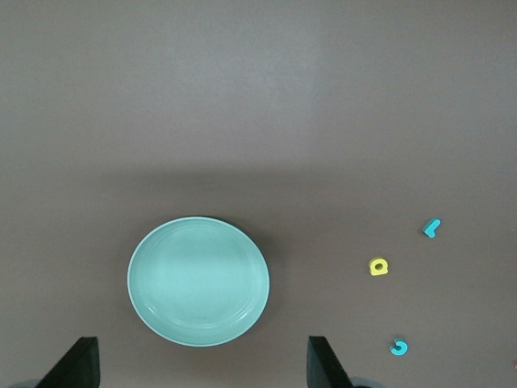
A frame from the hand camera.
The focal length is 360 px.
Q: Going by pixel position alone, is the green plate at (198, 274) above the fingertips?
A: Yes.
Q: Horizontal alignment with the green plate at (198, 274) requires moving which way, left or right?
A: Left.
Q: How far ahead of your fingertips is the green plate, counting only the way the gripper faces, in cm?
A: 34.4 centimetres.
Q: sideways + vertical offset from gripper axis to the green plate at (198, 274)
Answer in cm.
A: Left by 3.1 centimetres, then down by 6.1 centimetres.
